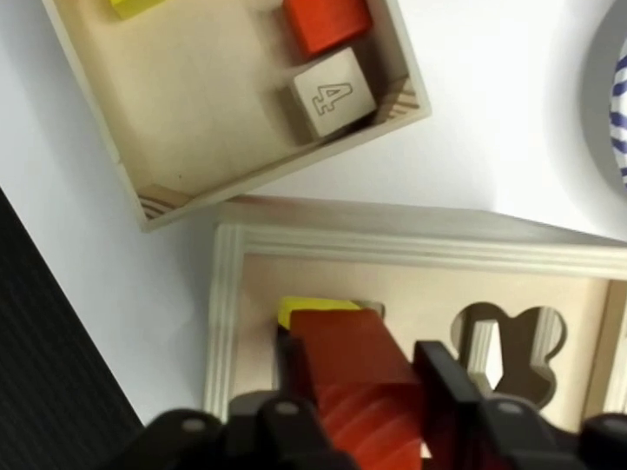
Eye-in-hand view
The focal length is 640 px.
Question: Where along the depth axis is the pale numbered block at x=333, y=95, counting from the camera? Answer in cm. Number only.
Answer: 29.0

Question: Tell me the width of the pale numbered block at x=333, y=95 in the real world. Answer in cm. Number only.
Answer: 3.0

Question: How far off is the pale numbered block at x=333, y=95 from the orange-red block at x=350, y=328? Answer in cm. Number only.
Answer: 14.5

